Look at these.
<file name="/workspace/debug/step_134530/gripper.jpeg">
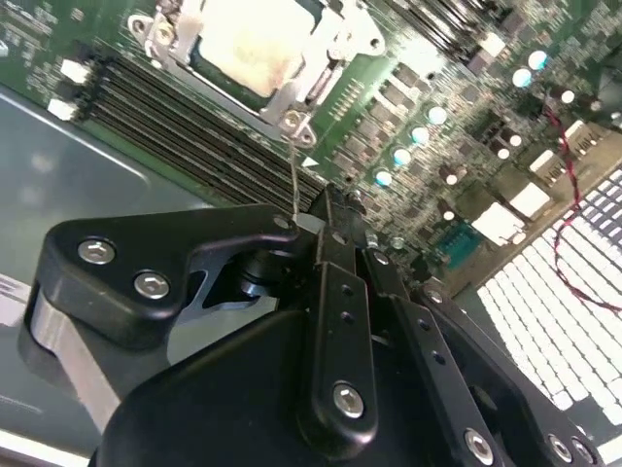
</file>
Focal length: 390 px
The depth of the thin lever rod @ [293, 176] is 21 cm.
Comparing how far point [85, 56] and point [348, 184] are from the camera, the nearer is point [85, 56].
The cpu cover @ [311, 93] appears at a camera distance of 19 cm.
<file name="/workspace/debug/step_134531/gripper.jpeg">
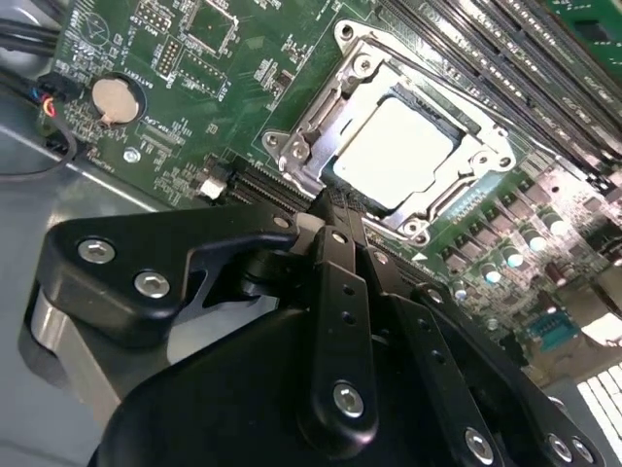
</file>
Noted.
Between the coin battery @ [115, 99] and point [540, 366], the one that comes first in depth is the coin battery @ [115, 99].
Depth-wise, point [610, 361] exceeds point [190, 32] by 5 cm.
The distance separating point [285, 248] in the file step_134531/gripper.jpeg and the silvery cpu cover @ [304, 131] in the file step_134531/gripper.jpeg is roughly 8 cm.
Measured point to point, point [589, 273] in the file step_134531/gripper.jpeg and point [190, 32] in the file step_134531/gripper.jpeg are 24 cm apart.
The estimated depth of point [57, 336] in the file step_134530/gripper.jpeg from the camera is 7 cm.
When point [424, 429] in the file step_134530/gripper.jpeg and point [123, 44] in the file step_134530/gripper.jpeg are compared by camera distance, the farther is point [123, 44] in the file step_134530/gripper.jpeg.
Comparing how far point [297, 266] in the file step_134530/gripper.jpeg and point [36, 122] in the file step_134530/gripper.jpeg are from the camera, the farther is point [36, 122] in the file step_134530/gripper.jpeg.
